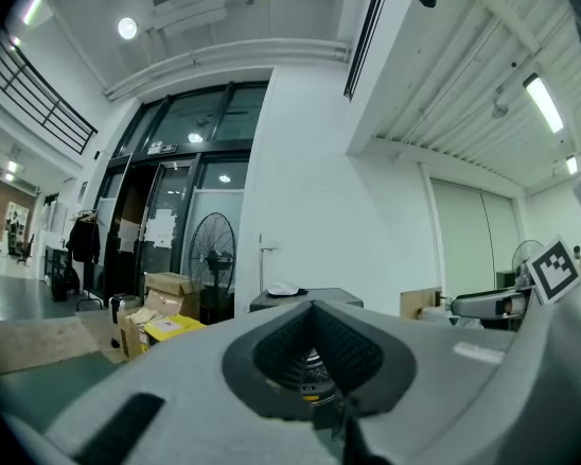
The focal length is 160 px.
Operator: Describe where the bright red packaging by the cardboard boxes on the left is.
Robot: It's yellow, not red; beside the cardboard boxes.
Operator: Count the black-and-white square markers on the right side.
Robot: One
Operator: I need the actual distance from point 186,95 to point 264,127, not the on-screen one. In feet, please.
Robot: Just about 9.2 ft.
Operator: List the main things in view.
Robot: Fans, cardboard boxes, glass doors, dark hanging clothes, ceiling lights, black-and-white marker, railing
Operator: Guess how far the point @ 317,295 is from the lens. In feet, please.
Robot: 3.2 ft, roughly.
